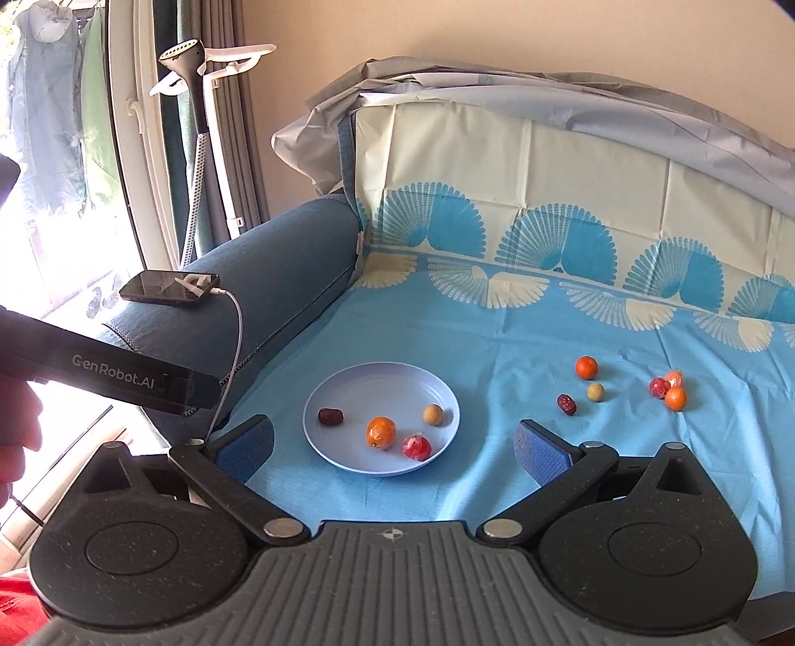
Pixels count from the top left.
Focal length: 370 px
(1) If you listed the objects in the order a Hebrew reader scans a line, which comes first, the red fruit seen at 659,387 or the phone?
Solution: The red fruit
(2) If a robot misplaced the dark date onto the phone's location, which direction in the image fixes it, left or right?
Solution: Right
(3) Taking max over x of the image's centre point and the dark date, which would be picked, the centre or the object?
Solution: The object
